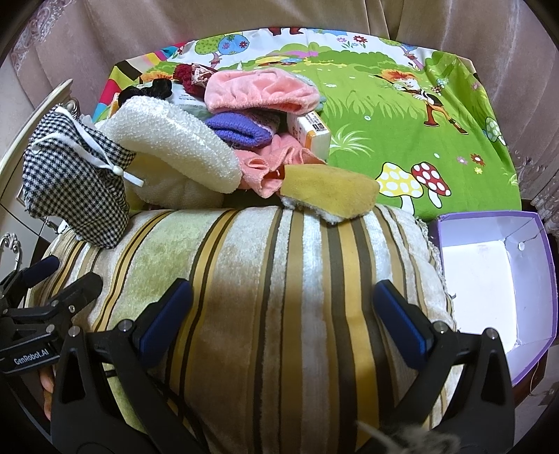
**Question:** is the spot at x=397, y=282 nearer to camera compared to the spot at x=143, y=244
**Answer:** yes

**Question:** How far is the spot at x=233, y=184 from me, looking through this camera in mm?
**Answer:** The camera is 143 millimetres from the spot at x=233, y=184.

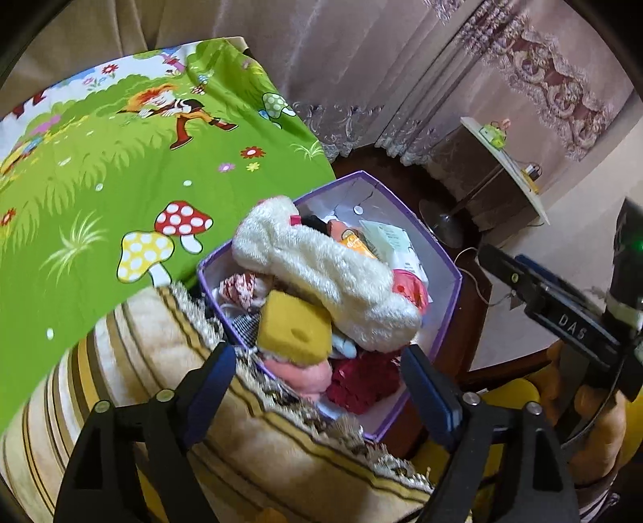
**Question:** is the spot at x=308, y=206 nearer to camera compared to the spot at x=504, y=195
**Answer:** yes

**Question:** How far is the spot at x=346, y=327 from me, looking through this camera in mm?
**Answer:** The camera is 230 millimetres from the spot at x=346, y=327.

